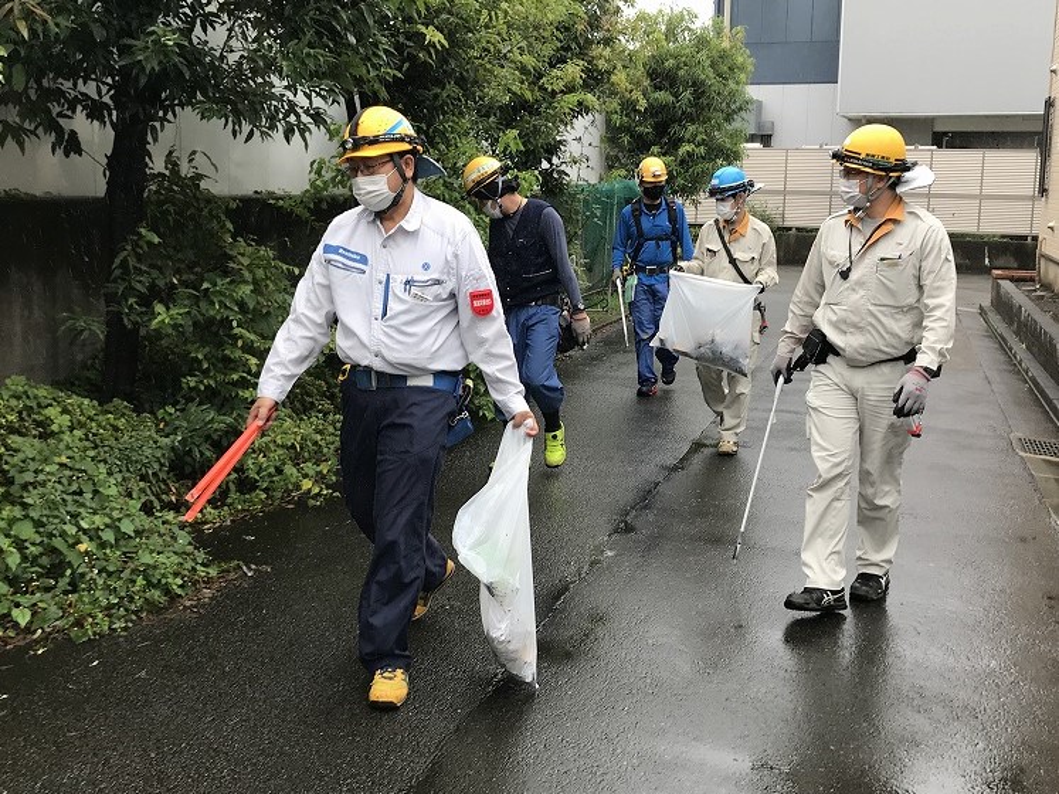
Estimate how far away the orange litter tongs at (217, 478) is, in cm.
363.7
